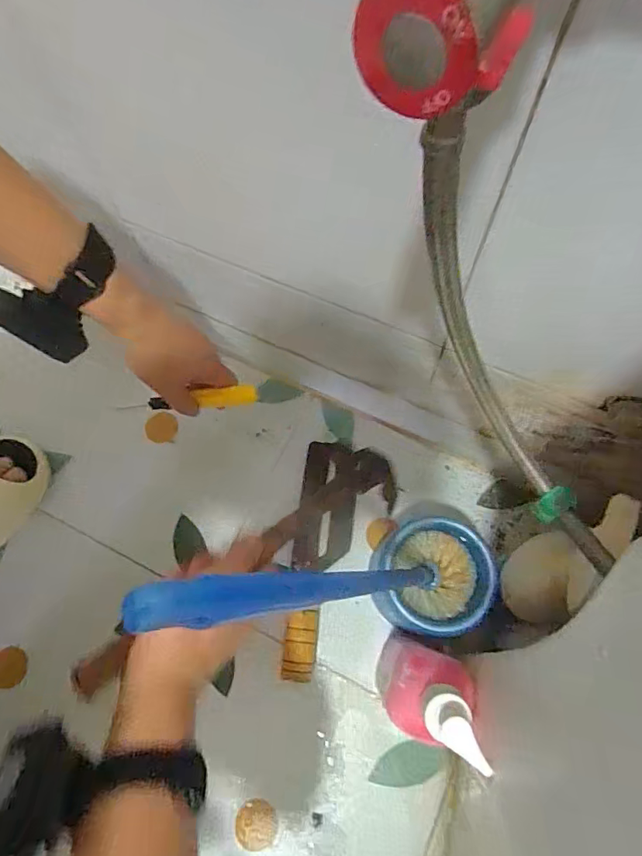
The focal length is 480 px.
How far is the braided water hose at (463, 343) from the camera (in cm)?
26.8
